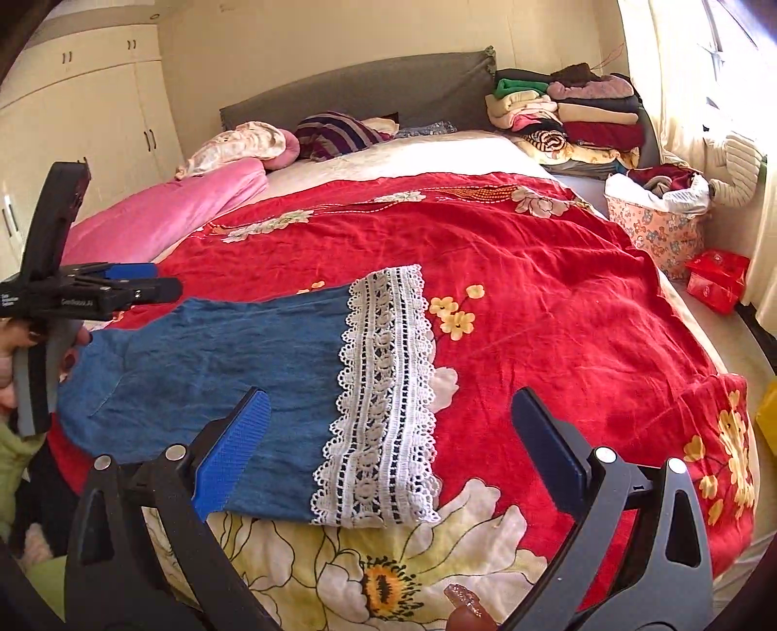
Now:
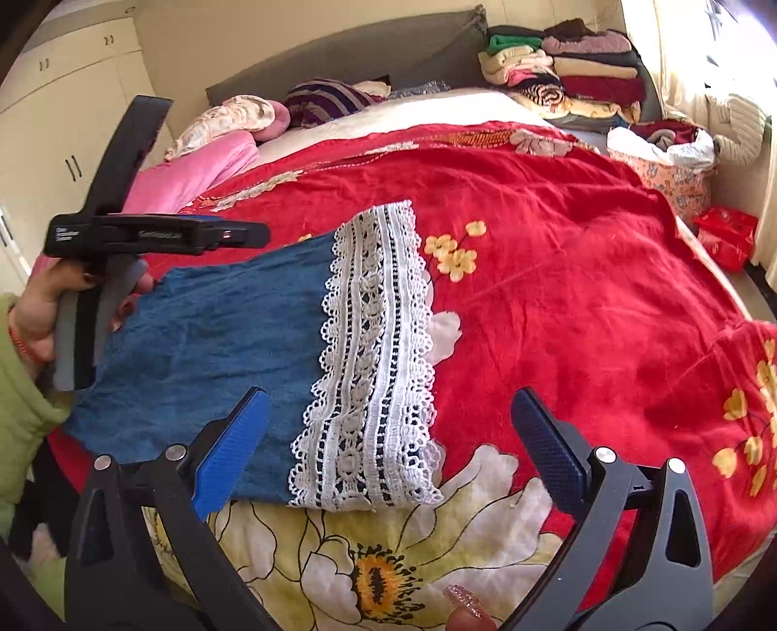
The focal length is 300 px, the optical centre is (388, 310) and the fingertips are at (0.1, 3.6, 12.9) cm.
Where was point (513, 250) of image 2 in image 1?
[507, 314]
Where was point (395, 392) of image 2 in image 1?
[404, 435]
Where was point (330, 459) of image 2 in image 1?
[349, 487]
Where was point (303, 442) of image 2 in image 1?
[324, 472]
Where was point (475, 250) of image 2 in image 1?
[474, 312]
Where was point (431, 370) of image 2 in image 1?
[433, 418]
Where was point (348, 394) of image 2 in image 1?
[363, 434]
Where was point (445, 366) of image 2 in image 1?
[444, 415]
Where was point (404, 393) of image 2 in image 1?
[412, 436]
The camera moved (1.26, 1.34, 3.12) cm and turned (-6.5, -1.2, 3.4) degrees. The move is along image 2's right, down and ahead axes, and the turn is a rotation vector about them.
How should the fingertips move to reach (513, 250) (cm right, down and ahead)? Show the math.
In image 1: (507, 314)
Lens distortion: too large to triangulate
Estimated depth ≈ 20.2 cm
Right of the camera ≈ 9.1 cm
Down from the camera ≈ -4.3 cm
Offset = (right, down, depth) - fingertips = (9.1, -4.3, 20.2) - (0.1, 3.6, 12.9) = (9.0, -7.9, 7.3) cm
Between the fingers? no
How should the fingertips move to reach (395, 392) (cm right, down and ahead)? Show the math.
In image 1: (404, 435)
Lens distortion: too large to triangulate
Estimated depth ≈ 12.7 cm
Right of the camera = (x - centre x) × depth / focal length = (395 - 388) × 12.7 / 300 = 0.3 cm
Down from the camera = (y - centre y) × depth / focal length = (392 - 310) × 12.7 / 300 = 3.5 cm
Offset = (right, down, depth) - fingertips = (0.3, 3.5, 12.7) - (0.1, 3.6, 12.9) = (0.2, -0.1, -0.2) cm
Between the fingers? yes
